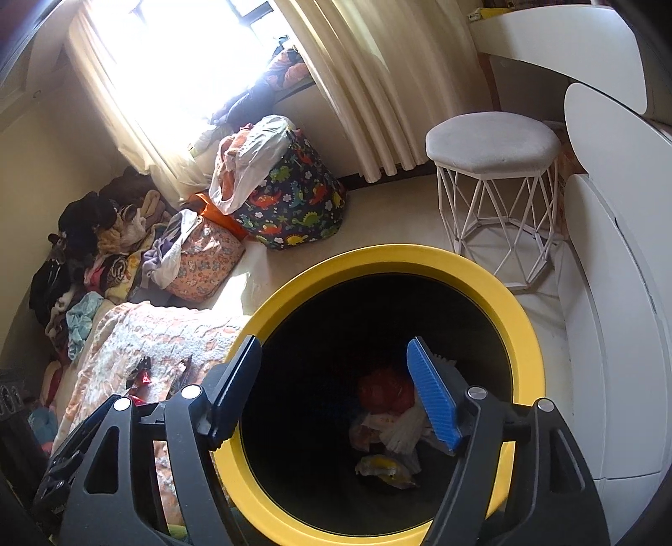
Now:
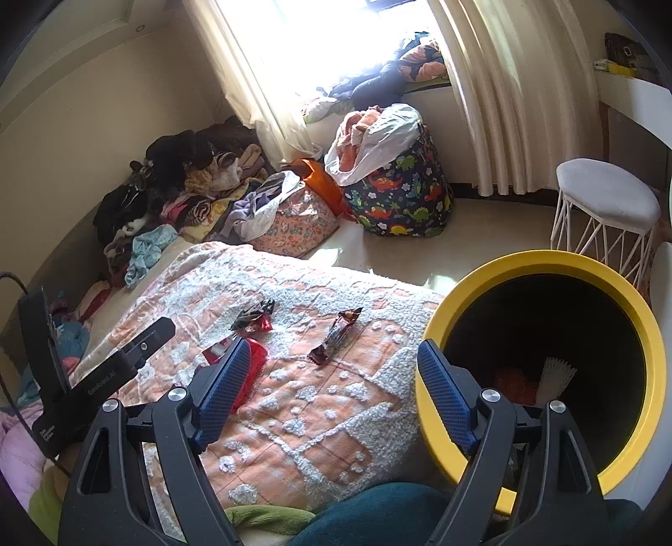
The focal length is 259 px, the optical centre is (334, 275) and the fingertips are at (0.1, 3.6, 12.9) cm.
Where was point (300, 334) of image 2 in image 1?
[166, 383]
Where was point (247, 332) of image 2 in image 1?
[134, 389]
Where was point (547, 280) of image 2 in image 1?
[368, 279]
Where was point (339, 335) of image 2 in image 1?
[180, 381]
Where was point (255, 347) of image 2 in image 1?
[135, 402]
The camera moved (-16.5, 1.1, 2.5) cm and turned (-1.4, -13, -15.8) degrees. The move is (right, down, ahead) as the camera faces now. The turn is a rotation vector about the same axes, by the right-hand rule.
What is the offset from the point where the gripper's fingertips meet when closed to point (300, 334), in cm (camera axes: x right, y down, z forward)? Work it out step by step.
Same point in image 1: (166, 383)
Lens distortion: too large to triangulate
Depth by eye: about 32.9 cm
Right of the camera: about -4.4 cm
Down from the camera: about 7.7 cm
Offset = (right, down, depth) - fingertips = (-4.4, 7.7, 32.9) - (0.1, 3.6, 12.9) = (-4.5, 4.1, 20.0) cm
Between the fingers? no
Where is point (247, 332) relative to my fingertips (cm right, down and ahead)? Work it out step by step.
Same point in image 1: (134, 389)
Lens distortion: too large to triangulate
Depth by eye: about 33.7 cm
Right of the camera: about -12.0 cm
Down from the camera: about 7.8 cm
Offset = (right, down, depth) - fingertips = (-12.0, 7.8, 33.7) - (0.1, 3.6, 12.9) = (-12.1, 4.2, 20.8) cm
Between the fingers? no
